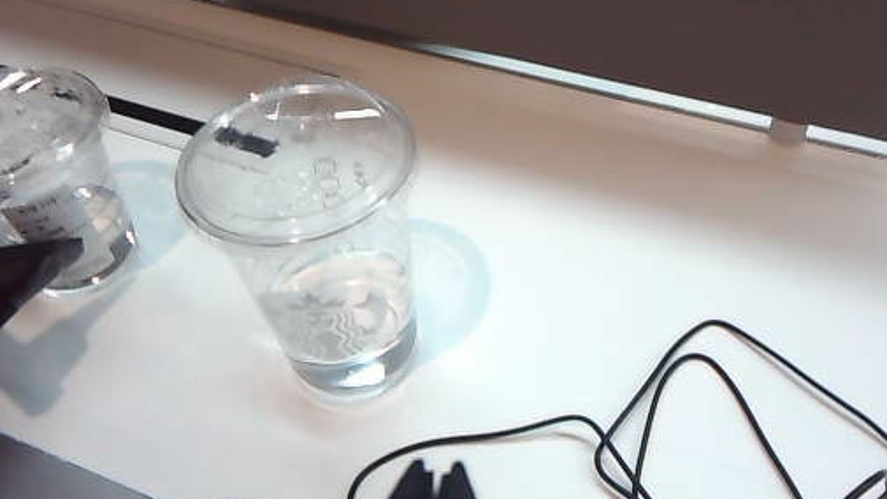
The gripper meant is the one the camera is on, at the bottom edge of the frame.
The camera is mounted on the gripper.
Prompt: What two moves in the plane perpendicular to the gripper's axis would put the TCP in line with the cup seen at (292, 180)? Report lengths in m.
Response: left by 0.084 m, down by 0.082 m

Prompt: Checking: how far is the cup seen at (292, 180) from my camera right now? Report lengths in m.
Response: 0.316 m

